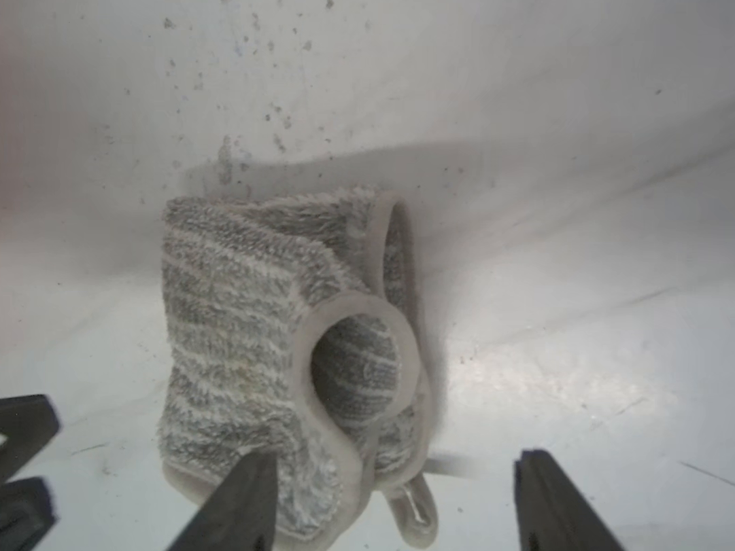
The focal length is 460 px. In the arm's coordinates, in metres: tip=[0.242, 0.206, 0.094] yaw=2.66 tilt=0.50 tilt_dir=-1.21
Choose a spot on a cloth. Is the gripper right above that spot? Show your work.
Cloth: at (272, 374)
Where the gripper would land: (482, 333)
Error right in the image ≈ -0.064 m
Error up in the image ≈ -0.010 m
Image right, in the arm's axes = (cos(yaw), sin(yaw)) = (cos(2.66), sin(2.66)) = (-0.886, 0.463)
Image up, in the arm's axes = (-sin(yaw), cos(yaw)) = (-0.463, -0.886)
Move = error right × image right + error up × image up = -0.064 × (-0.886, 0.463) + (-0.010) × (-0.463, -0.886) = (0.061, -0.021) m
Target = tip + move = (0.242, 0.206) + (0.061, -0.021) = (0.303, 0.185) m
Length of the move = √(0.061² + (-0.021)²) = 0.065 m
Lined up (within 0.02 m)? 0.065 ≥ 0.02, so no
